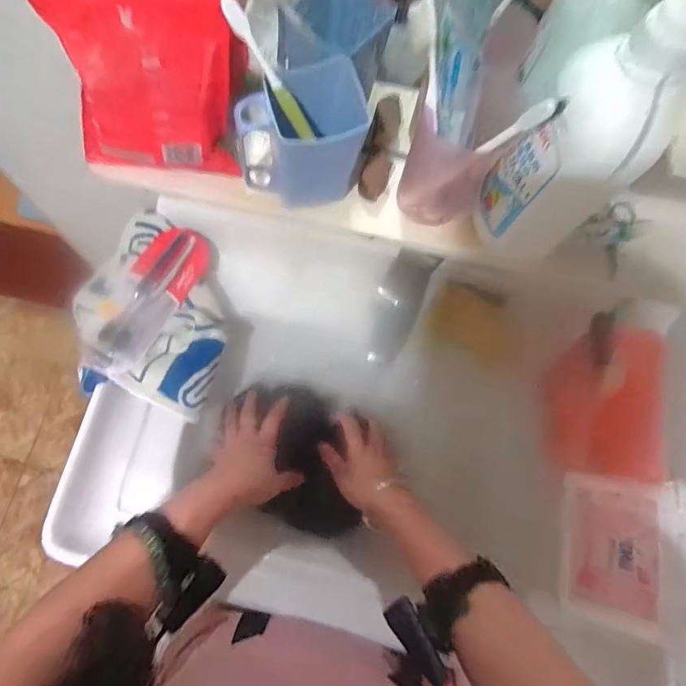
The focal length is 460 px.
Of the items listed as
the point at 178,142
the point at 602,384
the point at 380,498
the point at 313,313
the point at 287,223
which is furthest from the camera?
the point at 313,313

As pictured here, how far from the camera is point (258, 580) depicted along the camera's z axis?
0.537 metres

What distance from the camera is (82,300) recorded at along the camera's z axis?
57.5cm

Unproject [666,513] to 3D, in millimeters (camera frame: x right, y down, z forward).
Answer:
(336, 177, 547)

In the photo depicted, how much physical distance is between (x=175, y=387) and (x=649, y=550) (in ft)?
1.816

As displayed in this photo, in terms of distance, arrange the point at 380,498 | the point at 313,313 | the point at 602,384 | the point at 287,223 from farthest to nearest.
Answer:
the point at 313,313 → the point at 287,223 → the point at 602,384 → the point at 380,498

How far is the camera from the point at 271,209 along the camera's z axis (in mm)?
641

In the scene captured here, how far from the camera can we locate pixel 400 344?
0.733m

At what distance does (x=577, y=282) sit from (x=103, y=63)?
569mm

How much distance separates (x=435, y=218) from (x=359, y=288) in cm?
29.8

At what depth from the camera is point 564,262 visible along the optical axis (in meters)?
0.608

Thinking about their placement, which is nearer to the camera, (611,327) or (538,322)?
(611,327)

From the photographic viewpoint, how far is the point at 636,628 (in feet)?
1.783

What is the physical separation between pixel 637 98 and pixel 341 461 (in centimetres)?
44.6

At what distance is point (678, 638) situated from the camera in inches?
21.40

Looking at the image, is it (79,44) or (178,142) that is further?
(178,142)

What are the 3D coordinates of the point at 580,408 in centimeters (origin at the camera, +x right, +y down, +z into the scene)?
(28.4, 7.7, 60.8)

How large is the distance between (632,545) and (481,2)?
55.4cm

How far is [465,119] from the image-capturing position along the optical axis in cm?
33.1

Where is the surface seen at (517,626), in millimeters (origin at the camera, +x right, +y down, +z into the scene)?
(129, 213, 386)

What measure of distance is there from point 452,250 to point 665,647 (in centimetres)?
46.7

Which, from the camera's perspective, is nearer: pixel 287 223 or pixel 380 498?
pixel 380 498

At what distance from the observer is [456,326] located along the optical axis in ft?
2.305
